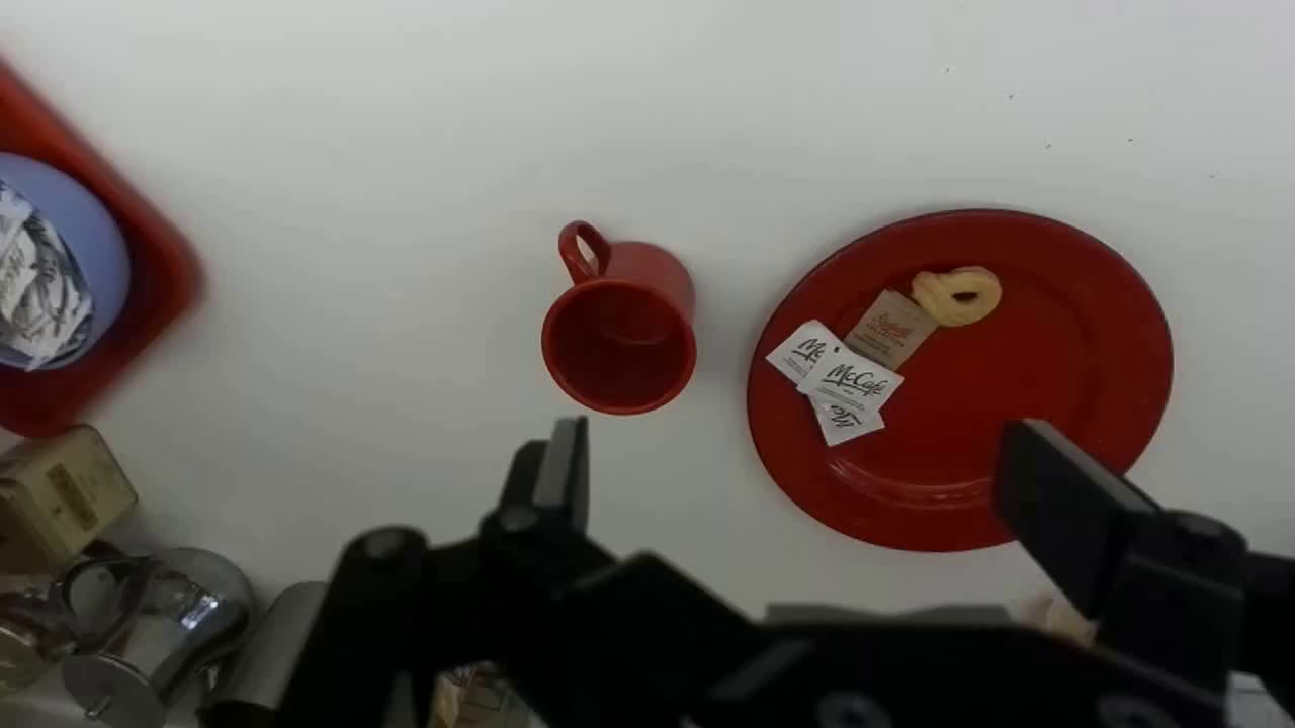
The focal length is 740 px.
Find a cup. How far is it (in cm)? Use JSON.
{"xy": [618, 342], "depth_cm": 51.9}
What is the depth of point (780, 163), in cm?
44.9
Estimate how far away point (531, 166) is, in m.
0.47
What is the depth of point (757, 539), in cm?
59.2
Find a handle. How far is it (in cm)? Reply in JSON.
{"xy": [578, 229], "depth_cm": 44.6}
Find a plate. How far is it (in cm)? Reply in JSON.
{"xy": [1063, 362], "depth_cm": 48.5}
